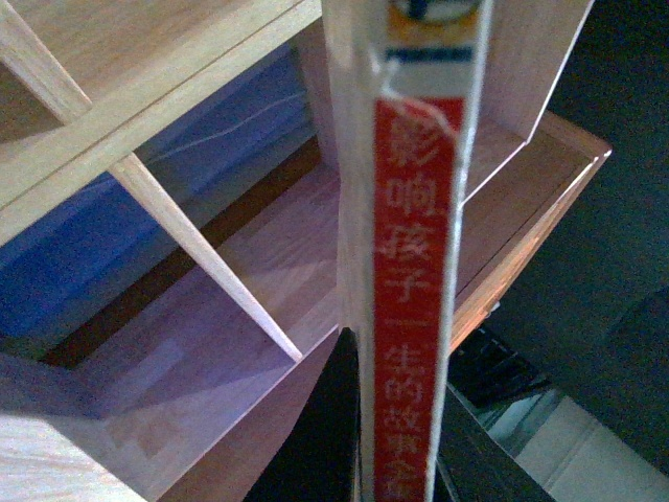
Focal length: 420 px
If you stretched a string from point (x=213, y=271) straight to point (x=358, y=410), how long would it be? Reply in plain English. Roughly 12.7 inches in a straight line.
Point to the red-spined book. (x=419, y=263)
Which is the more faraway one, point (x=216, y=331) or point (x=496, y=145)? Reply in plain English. My answer is point (x=496, y=145).
